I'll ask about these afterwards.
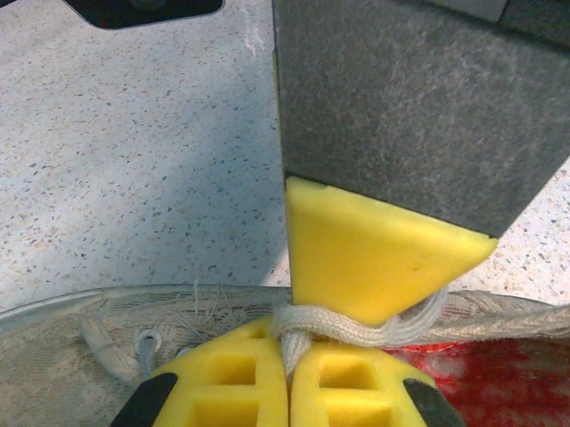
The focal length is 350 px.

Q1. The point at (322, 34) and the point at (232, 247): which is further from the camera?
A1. point at (232, 247)

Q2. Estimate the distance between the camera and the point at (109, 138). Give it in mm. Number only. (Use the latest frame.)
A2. 247

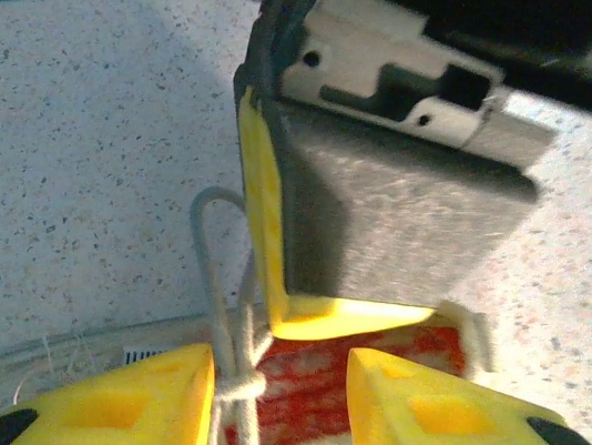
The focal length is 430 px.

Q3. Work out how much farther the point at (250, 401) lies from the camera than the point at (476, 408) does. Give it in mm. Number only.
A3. 40

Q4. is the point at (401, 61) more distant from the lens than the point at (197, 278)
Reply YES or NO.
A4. NO.

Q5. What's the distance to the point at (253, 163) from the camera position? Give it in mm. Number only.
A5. 104

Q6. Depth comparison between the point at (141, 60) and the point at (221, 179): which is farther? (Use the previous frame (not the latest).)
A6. point at (141, 60)

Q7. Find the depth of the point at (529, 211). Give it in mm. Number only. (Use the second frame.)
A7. 90

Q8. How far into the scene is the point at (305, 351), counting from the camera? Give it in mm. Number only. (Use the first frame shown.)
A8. 73

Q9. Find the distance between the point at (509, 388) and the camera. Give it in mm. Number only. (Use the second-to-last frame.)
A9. 110

